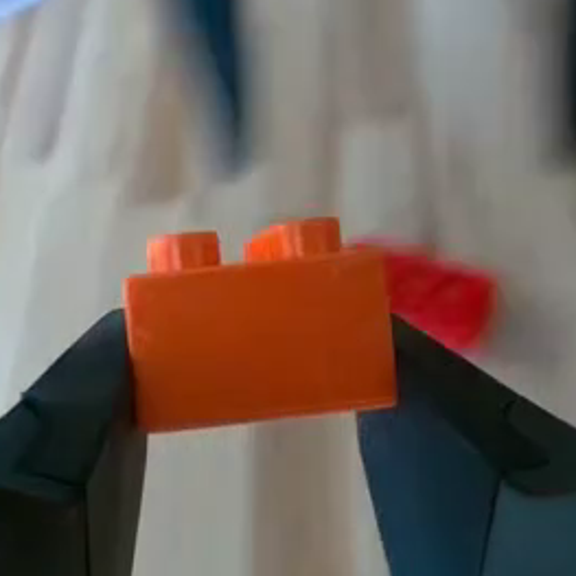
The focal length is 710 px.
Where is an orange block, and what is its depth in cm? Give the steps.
Location: (257, 333)
Edge pixels: (128, 337), (389, 309)
Apparent span = sqrt((389 - 128)^2 + (337 - 309)^2) = 262 px
Real span: about 3.2 cm
Depth = focal length * real span / apparent span = 710 * 3.2 / 262 = 8.7 cm
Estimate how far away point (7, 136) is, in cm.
47.4
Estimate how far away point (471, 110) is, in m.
0.346
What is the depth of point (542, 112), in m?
0.331
